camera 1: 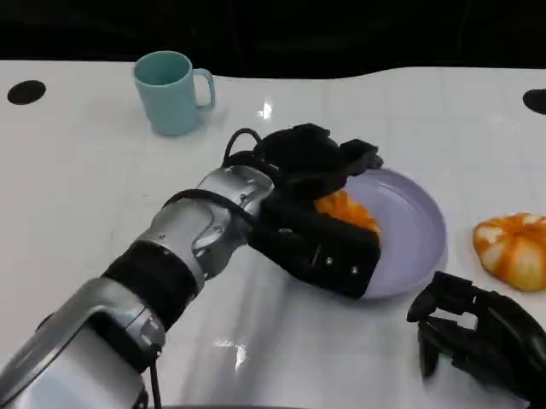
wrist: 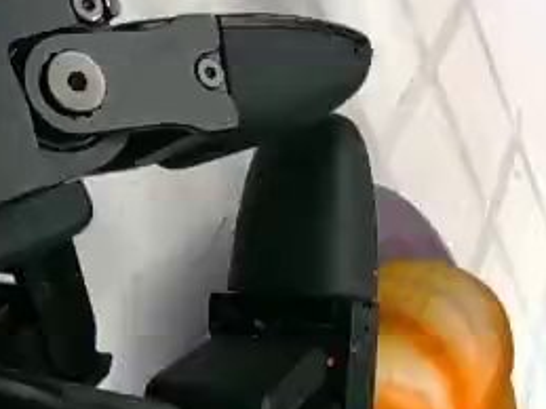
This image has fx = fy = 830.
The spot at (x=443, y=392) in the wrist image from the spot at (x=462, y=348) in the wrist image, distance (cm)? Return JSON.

{"estimate_cm": 1.7}

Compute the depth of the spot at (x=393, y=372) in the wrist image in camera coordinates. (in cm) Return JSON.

{"estimate_cm": 25.8}

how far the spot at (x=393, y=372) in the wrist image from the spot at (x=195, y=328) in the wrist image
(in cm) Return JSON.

{"estimate_cm": 6.5}

